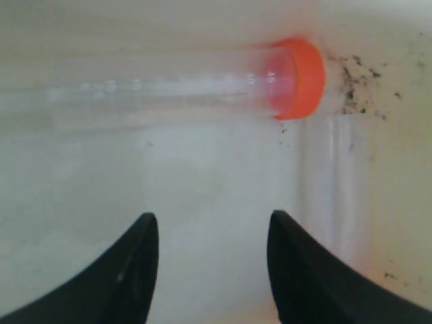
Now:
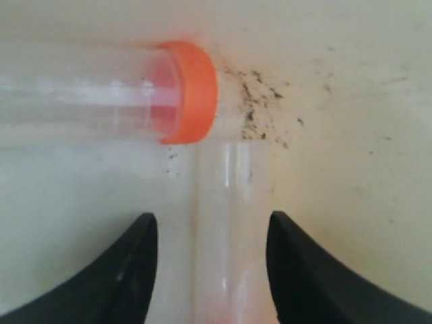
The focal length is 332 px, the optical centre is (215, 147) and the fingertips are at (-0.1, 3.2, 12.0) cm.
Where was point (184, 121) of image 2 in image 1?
[296, 101]
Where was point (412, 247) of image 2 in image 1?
out of view
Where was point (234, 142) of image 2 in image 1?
[336, 118]
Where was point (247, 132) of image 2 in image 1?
[347, 109]
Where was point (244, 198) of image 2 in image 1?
[345, 167]
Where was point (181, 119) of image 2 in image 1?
[293, 99]
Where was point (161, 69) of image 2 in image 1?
[277, 62]
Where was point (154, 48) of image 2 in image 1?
[273, 47]
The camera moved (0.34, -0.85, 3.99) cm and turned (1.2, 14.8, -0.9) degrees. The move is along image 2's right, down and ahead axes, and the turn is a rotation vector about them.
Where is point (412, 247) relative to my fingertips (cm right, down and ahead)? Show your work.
Same point in image 1: out of view, so can't triangulate
Depth ≈ 10.1 cm
Right of the camera = (x - centre x) · depth / focal length = (412 - 215) · 10.1 / 332 = 6.0 cm
Down from the camera = (y - centre y) · depth / focal length = (247 - 147) · 10.1 / 332 = 3.0 cm
From the fingertips = (right, down, depth) - fingertips = (6.0, 3.0, 10.1) - (-0.1, 3.2, 12.0) = (6.1, -0.2, -1.9) cm
Between the fingers? no
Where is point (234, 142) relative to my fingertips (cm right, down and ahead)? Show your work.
Same point in image 1: (336, 118)
Lens distortion: small
Corrected for the turn = (336, 118) rotated by (-1.2, -14.8, 0.9) degrees = (246, 128)
Shift in y = 128 - 142 = -14 px
Pixels from centre = 128 - 147 = -19 px
Depth = (focal length · move down - pixels from centre · move ahead) / shift = (332 · (-0.85) - (-19) · 3.99) / (-14) = (-282.2 - (-75.81)) / (-14) = -206.39 / (-14) = 14.7 cm
Right of the camera = (x - centre x) · depth / focal length = (234 - 215) · 14.7 / 332 = 0.8 cm
Down from the camera = (y - centre y) · depth / focal length = (142 - 147) · 14.7 / 332 = -0.2 cm
From the fingertips = (right, down, depth) - fingertips = (0.8, -0.2, 14.7) - (-0.1, 3.2, 12.0) = (0.9, -3.4, 2.7) cm
Between the fingers? no
